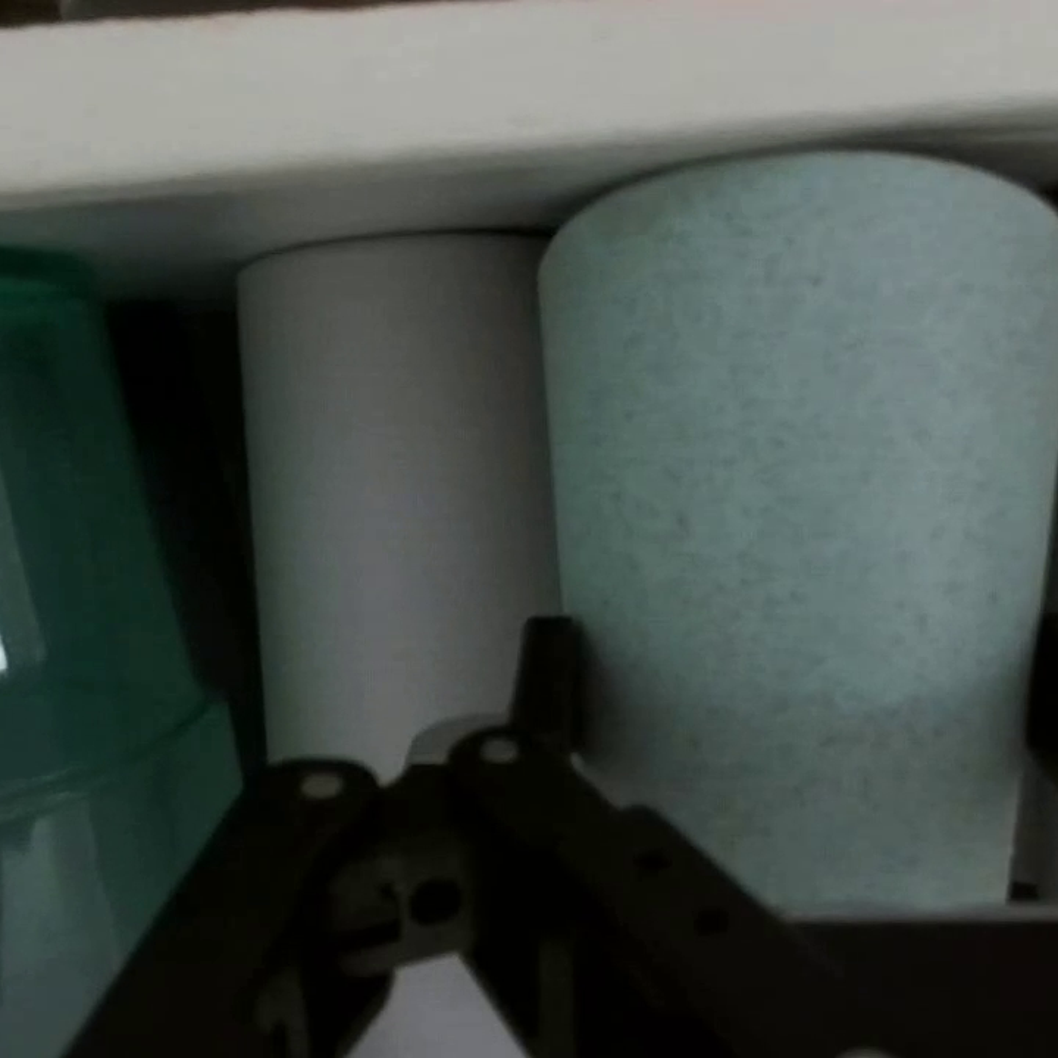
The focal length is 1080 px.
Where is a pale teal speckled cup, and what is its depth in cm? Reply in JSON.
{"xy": [811, 303], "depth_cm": 12.8}
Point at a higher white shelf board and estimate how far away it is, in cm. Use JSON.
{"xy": [171, 144], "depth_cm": 12.8}
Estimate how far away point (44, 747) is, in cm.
16.6
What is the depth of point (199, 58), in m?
0.126
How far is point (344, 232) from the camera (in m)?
0.178
